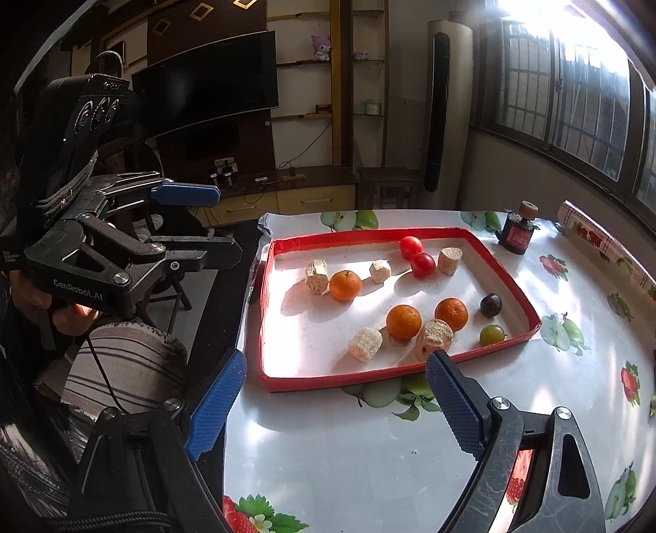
Measured point to point, the surface at <453, 266> and the surface at <417, 221> are 5.1 inches apart.
Measured from the camera, the closer of the surface at <417, 221> and the surface at <367, 82> is the surface at <417, 221>.
Relative to the camera, the surface at <247, 193> sits at a depth of 66.9 inches.
As the crow flies, the surface at <247, 193> to the surface at <219, 478> is 72.4 inches.
The surface at <453, 266> appears at a camera distance of 12.0 inches.
The range from the camera to the surface at <219, 478> is 5.4 inches.
From the lens, the surface at <213, 474> is about 5.5 inches away.
